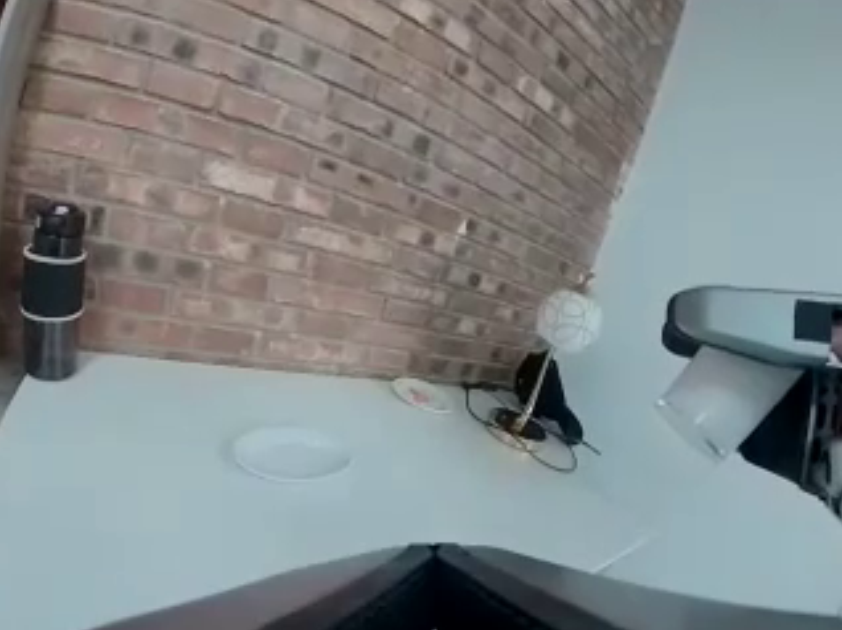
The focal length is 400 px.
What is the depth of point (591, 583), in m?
0.08
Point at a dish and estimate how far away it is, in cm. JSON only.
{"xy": [295, 456], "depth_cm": 56.0}
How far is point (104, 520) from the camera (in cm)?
33.2
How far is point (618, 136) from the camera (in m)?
1.03
